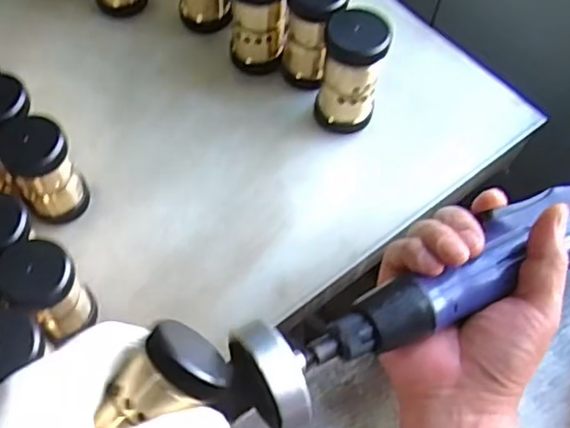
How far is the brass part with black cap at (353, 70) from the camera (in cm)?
45.9
